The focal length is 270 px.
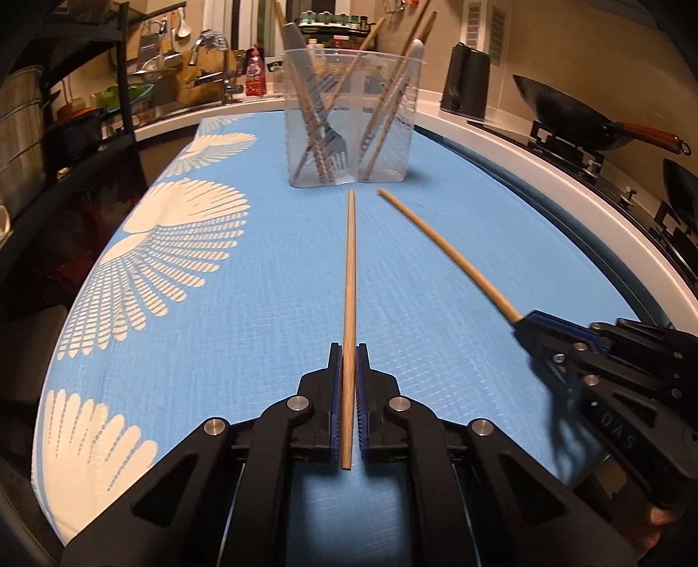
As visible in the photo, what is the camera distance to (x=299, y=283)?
17.1cm

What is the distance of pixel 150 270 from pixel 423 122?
2.042 ft

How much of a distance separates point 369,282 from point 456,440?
0.394 feet

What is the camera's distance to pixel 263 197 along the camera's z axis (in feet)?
0.85

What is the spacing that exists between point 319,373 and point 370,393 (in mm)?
22

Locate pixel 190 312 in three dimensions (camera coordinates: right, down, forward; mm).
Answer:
(-99, 18, 145)

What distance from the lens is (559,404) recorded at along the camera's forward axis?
0.350 feet

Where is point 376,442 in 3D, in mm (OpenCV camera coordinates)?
(7, 44, 65)

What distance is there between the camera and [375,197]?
267 millimetres

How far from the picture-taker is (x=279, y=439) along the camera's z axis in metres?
0.06

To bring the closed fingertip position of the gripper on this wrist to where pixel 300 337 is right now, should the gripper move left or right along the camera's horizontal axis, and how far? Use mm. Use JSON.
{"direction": "left", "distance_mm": 26}

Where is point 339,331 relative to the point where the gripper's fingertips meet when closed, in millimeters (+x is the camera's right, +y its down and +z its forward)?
(-5, -9, 14)

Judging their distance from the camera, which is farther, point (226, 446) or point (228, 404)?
point (228, 404)

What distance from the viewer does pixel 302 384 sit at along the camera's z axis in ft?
0.30

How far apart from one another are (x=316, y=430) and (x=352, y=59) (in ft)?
0.96

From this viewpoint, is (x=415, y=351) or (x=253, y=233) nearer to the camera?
(x=415, y=351)

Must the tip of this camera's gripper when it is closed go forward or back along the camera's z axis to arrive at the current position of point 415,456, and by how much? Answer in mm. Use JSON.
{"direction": "back", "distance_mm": 75}

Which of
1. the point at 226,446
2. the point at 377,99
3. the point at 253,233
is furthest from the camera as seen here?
the point at 377,99

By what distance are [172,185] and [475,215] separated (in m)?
0.37

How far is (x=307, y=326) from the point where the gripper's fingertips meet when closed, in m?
0.03

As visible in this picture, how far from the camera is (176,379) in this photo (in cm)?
11.2

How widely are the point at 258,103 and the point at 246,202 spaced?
65.9 centimetres

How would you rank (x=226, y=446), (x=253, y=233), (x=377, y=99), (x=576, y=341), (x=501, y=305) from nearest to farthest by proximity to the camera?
(x=226, y=446) < (x=576, y=341) < (x=501, y=305) < (x=253, y=233) < (x=377, y=99)

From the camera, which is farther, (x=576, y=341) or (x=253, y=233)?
(x=253, y=233)

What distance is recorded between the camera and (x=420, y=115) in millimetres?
541

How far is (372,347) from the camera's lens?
13.7cm

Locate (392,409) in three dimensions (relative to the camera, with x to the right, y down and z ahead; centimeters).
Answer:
(1.3, 3.8, 7.4)
